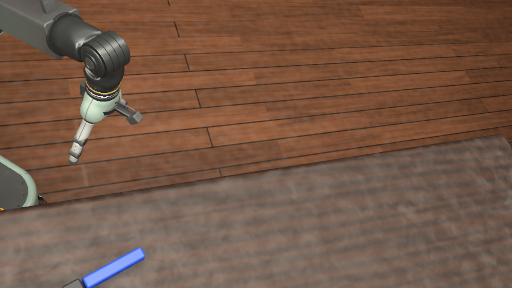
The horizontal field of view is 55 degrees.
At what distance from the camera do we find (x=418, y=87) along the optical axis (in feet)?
10.580

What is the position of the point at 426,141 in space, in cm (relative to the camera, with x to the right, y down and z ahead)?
(104.3, -1.5, 299.8)

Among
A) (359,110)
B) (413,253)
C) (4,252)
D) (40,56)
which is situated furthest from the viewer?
(359,110)

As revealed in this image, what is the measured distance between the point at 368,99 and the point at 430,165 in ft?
5.294

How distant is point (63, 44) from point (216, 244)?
55.1 cm

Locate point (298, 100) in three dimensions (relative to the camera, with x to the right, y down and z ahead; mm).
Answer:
(246, -251, 2833)

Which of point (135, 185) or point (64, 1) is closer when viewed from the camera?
point (135, 185)

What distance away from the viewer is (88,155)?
2255mm

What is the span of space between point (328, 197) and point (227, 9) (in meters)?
2.026

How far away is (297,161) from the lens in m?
2.614

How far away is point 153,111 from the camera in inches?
97.80

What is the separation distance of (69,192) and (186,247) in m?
1.240

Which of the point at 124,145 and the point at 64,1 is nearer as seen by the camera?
the point at 124,145

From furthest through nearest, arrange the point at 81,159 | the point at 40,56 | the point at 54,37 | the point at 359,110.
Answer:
the point at 359,110
the point at 40,56
the point at 81,159
the point at 54,37

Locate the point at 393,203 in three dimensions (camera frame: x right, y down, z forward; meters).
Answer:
(0.375, 0.162, 1.337)

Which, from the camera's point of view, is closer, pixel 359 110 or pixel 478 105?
pixel 359 110

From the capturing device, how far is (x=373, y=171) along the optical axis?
137.1cm

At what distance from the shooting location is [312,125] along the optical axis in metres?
2.772

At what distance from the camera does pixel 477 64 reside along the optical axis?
355.8 centimetres

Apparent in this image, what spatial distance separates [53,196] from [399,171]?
1.473 meters

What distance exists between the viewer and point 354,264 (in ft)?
3.952

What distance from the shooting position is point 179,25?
9.285 feet

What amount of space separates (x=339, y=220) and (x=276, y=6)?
2212 mm
